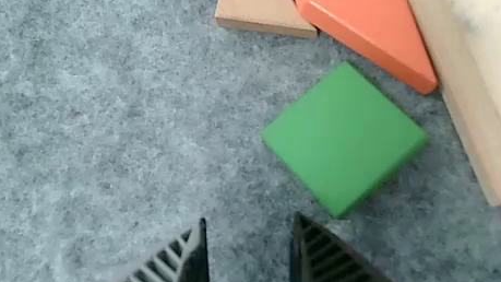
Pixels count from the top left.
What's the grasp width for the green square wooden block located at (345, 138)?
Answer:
33 mm
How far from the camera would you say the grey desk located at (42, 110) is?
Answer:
166 mm
